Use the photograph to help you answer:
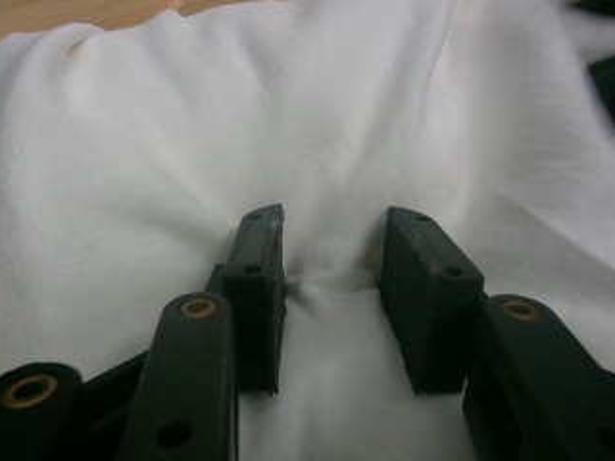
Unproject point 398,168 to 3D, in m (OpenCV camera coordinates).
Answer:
(0.027, -0.019, 0.126)

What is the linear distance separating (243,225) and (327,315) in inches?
1.27

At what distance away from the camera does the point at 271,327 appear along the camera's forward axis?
0.268 ft

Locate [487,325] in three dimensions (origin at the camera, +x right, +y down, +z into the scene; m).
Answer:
(0.030, 0.016, 0.069)

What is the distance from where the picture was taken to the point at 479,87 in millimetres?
165

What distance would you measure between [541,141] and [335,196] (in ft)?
0.27

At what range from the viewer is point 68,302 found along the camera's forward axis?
10.3cm

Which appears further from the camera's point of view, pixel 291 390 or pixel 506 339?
pixel 291 390

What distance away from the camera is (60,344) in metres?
0.10

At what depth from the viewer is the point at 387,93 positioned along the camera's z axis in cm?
13.5

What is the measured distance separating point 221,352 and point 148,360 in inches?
0.41

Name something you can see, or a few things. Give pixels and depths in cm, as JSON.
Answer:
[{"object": "cloth", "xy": [177, 145], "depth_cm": 12.5}]

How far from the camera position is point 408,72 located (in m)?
0.14

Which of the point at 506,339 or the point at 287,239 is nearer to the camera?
the point at 506,339

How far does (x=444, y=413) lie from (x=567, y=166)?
101 millimetres

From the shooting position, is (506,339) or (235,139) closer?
(506,339)

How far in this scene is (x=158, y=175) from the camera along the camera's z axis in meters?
0.12

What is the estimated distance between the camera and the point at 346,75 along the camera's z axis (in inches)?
5.30
